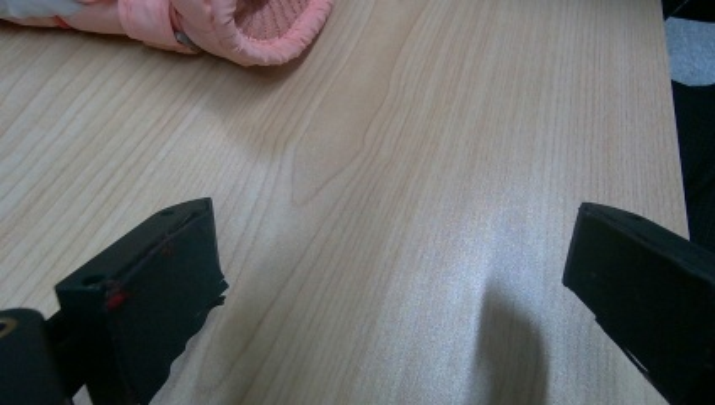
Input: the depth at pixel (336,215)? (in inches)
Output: 5
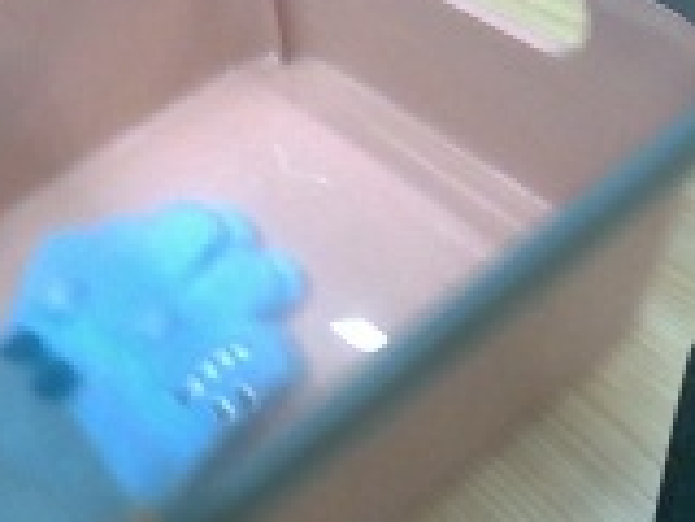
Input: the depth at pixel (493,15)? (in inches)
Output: 11
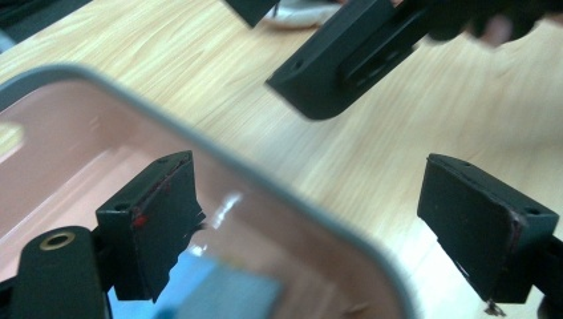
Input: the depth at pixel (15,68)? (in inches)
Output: 12
